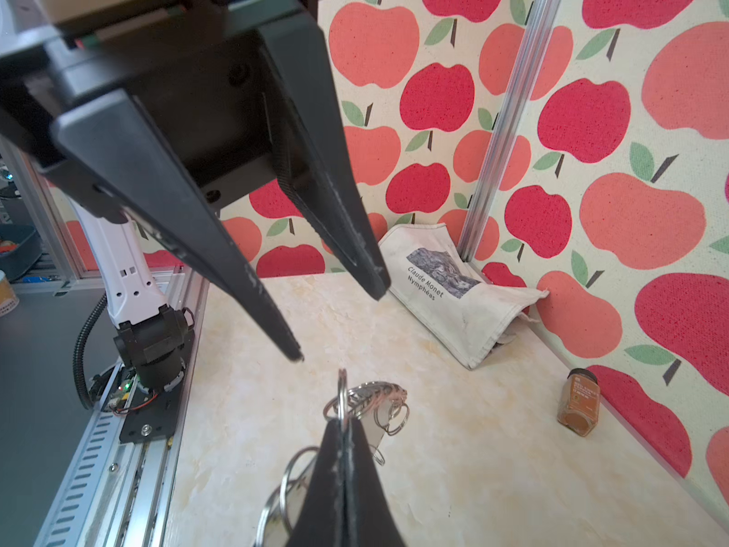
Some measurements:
Between the surface at (214,477) and the surface at (705,180), the one more in the foreground is the surface at (214,477).
The additional distance from the camera to the surface at (457,224), beyond the surface at (101,243), is 57.7 cm.
The surface at (514,451) has a depth from the camera of 49.6 cm.
The straight-line distance between the surface at (197,456) and the surface at (514,451) is 46.5 cm.
The distance from the camera to the surface at (175,342) is 43.8 cm.
From where the picture was taken, the surface at (197,456) is about 42.0 cm away.
